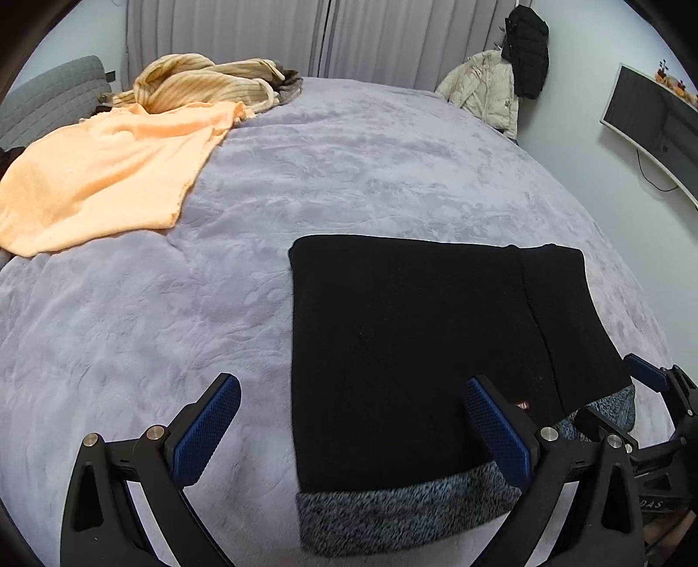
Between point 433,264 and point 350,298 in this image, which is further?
point 433,264

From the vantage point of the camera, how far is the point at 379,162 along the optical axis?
0.371m

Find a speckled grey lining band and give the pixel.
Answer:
(393,515)

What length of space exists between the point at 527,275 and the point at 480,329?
81mm

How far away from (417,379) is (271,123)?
22.47 inches

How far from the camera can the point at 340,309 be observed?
0.505 feet

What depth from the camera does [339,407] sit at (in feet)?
0.395

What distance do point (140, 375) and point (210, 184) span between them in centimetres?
25.8

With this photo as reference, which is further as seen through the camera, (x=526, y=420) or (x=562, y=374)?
(x=562, y=374)

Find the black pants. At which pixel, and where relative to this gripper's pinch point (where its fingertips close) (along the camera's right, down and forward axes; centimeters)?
[415,332], offset (3.6, -1.5, 1.5)

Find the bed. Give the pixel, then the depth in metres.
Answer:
(349, 166), 0.352 metres

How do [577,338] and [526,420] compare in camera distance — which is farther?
[577,338]

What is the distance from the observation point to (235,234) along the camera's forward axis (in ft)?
0.838

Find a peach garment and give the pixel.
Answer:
(100, 183)

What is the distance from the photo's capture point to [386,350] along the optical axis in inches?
5.40

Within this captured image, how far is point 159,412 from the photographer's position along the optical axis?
13.6cm

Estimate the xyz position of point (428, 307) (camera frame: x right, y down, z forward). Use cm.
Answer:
(4.7, 0.7, 15.8)

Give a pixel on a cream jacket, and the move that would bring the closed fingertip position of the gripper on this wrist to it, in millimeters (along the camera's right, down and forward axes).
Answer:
(484,92), offset (886, -1381, 1095)

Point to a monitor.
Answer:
[655,127]

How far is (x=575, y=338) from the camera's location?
153 millimetres

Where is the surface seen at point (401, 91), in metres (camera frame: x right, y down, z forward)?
(0.243, -0.987, 1.003)

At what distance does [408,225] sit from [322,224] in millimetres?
95

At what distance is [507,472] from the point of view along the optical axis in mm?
63
